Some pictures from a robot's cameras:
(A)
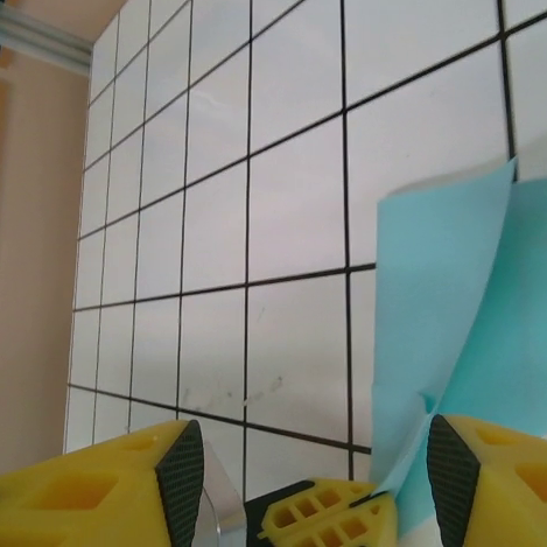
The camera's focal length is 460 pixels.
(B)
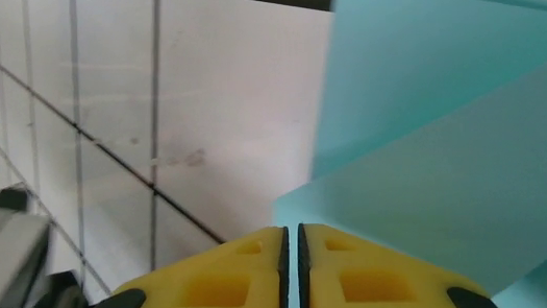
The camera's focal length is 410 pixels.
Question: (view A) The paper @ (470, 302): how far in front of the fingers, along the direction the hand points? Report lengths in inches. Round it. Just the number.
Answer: 5

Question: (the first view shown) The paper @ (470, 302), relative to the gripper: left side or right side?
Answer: right

